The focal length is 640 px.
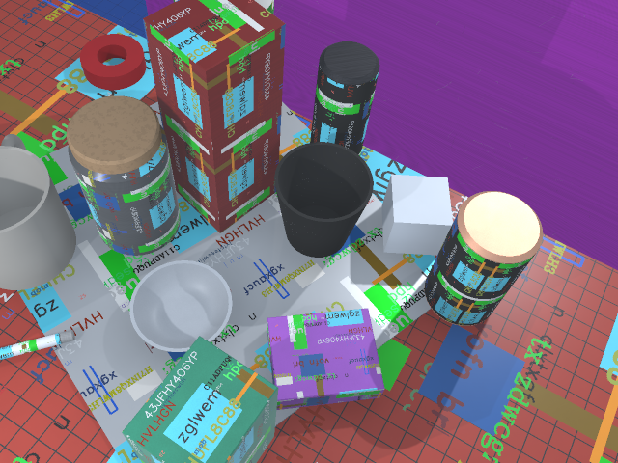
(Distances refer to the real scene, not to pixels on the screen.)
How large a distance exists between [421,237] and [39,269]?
13.26 inches

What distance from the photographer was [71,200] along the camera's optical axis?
61.4cm

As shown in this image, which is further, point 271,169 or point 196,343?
point 271,169

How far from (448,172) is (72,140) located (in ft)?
2.667

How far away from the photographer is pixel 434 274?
55.2cm

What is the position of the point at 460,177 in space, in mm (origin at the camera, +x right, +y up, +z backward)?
(275, 99, -1161)

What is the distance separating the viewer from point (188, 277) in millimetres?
565

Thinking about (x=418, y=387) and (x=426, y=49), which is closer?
(x=418, y=387)

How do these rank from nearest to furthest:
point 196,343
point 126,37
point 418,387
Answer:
point 196,343 < point 418,387 < point 126,37

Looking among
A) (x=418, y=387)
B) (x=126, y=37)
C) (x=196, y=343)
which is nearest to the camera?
(x=196, y=343)

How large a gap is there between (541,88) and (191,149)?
0.610m

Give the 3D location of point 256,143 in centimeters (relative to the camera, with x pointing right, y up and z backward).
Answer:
(-4.5, 7.5, -54.3)

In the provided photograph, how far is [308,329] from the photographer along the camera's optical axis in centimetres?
53.3

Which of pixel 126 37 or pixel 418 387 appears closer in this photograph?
pixel 418 387

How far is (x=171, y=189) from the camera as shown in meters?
0.547

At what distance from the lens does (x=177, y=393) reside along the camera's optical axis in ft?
1.311

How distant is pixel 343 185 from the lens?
595 millimetres

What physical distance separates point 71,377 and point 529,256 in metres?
0.375

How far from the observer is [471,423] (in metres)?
0.528

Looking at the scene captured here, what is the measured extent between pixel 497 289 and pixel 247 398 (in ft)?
0.741

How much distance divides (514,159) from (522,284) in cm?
50.9

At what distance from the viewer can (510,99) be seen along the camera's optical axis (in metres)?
0.977

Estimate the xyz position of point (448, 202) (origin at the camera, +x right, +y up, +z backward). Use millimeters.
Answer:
(126, 27, -578)
